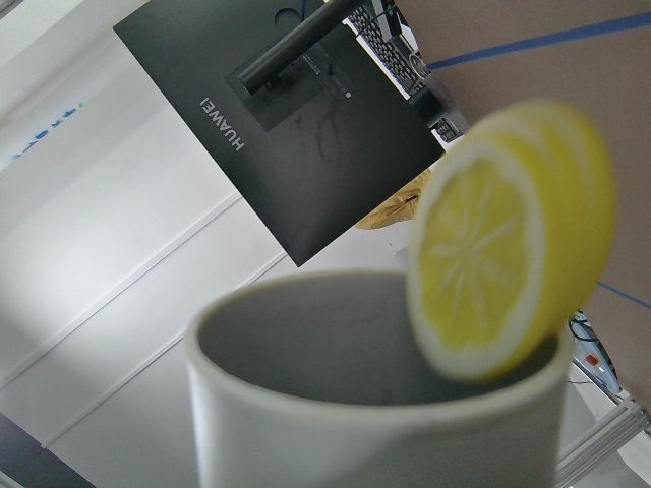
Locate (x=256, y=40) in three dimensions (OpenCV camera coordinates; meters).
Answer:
(-0.119, -0.344, 0.799)

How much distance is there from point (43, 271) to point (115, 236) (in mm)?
428

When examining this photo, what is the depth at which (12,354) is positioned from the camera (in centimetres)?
260.1

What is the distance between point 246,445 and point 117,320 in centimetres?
285.0

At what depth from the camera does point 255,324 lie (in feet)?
0.402

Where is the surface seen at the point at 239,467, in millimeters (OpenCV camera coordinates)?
(-15, 40, 83)

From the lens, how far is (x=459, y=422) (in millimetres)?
76

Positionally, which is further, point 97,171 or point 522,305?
point 97,171

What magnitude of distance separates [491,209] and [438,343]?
72 millimetres

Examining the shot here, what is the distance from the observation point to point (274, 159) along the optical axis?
0.781 metres

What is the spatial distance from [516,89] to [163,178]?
2.257m

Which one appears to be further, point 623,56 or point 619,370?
point 619,370

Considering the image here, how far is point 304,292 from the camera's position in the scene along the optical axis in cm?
12.8

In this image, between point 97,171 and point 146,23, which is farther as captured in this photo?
point 97,171

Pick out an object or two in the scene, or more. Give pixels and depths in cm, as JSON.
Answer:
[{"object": "lemon slice", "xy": [509, 244], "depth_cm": 14.9}]

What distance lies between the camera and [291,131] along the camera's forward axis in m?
0.782

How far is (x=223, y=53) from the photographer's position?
79.7 centimetres

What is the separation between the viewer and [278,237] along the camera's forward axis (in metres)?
0.775
